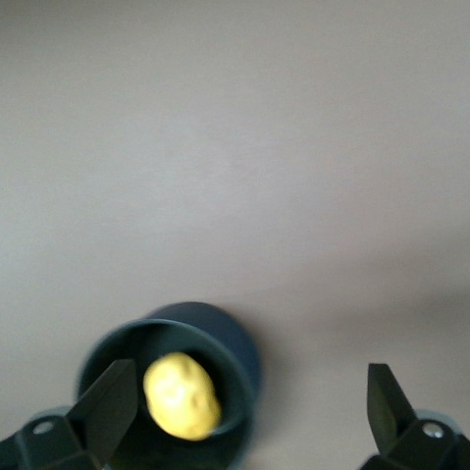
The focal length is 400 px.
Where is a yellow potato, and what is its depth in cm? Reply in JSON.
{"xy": [184, 408], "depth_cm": 37.7}
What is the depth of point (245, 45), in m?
0.41
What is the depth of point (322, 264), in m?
0.42
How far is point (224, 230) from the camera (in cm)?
42.5
